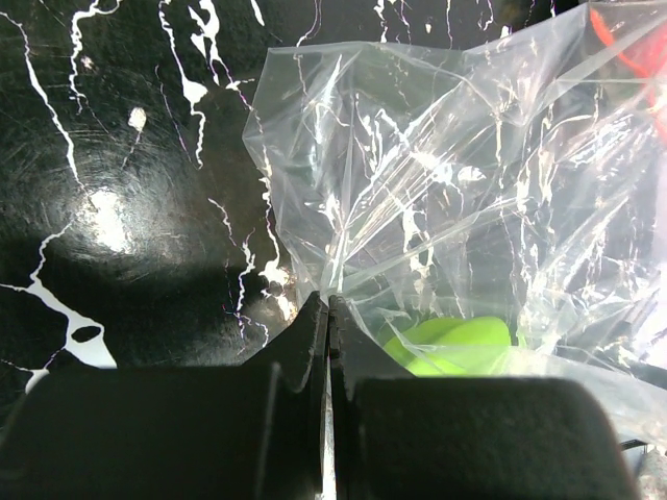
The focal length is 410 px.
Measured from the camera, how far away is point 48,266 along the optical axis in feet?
0.365

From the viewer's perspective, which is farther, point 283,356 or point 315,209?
point 315,209

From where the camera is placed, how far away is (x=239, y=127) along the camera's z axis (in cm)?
14.4

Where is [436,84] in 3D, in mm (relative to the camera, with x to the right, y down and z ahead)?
(57, -95, 227)

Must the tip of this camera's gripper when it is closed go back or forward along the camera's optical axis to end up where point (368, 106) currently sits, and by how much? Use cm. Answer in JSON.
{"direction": "forward", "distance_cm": 4.5}

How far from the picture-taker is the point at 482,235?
0.901 ft

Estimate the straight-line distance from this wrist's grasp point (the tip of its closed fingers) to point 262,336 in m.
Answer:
0.033

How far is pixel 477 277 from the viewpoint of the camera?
10.87 inches

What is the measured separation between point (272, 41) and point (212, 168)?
0.053 metres

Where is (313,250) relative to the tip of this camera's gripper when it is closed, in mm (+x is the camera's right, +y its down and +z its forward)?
(-8, -21, 29)

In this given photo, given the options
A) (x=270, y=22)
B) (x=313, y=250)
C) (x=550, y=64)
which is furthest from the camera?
(x=550, y=64)

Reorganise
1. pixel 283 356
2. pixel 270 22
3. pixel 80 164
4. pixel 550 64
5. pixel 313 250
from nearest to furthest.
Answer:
pixel 283 356
pixel 80 164
pixel 270 22
pixel 313 250
pixel 550 64

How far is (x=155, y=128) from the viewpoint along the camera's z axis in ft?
0.411

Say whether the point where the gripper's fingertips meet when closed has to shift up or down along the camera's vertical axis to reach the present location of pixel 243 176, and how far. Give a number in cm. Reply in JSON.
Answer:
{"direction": "up", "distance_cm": 4.7}

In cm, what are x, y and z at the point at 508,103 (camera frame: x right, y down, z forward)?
(12.1, -10.5, 28.3)

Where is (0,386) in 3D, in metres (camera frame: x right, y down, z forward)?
(-0.089, 0.036, 0.107)

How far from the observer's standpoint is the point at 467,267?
10.51 inches

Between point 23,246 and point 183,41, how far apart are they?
7.7 centimetres

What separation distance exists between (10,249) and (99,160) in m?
0.033

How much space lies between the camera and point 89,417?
0.105 ft

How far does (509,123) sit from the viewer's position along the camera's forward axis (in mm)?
284

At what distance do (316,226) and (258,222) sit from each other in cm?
3.2

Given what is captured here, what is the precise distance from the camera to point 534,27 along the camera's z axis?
283 millimetres

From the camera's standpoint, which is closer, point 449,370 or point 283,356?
point 283,356

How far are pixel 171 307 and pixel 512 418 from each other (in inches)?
4.88

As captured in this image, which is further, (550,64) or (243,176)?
(550,64)
